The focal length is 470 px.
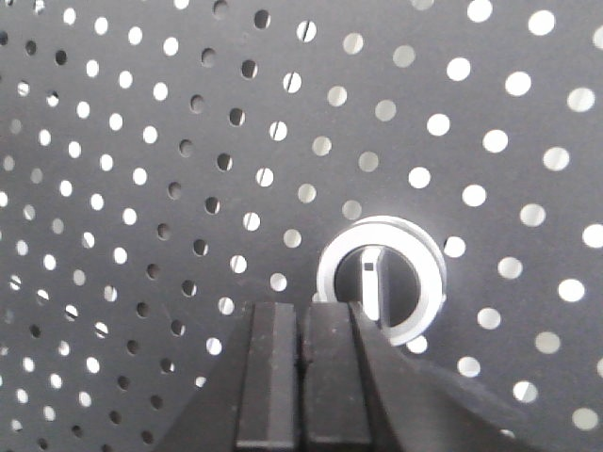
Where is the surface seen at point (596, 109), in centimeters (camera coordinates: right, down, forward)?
(8.5, -2.9, 13.6)

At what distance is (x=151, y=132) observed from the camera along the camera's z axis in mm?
179

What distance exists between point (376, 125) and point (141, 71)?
0.092 metres

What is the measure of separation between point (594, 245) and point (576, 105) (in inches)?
1.64

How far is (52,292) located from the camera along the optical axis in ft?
0.664

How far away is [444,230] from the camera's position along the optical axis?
15.3 cm

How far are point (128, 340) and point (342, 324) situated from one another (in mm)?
120

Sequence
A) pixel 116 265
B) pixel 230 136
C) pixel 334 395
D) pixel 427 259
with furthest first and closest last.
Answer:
pixel 116 265 > pixel 230 136 > pixel 427 259 > pixel 334 395

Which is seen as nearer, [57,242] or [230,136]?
[230,136]

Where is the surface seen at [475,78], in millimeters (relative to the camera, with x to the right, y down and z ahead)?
(54, -41, 145)

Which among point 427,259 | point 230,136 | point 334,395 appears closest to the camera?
point 334,395

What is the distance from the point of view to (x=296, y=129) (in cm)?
16.3

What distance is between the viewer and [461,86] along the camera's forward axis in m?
0.146

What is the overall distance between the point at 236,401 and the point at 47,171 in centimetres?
15.9

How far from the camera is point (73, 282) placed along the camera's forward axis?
0.198 meters

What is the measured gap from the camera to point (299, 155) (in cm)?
16.4

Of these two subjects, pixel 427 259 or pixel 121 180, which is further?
pixel 121 180

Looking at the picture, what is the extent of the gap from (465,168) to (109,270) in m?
0.142

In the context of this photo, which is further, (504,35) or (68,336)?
(68,336)

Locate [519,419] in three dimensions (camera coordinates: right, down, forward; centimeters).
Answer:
(7.1, 6.8, 15.3)

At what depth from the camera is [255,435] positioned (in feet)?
0.231

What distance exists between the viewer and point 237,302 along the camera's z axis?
0.176 metres

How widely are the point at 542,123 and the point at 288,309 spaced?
94mm
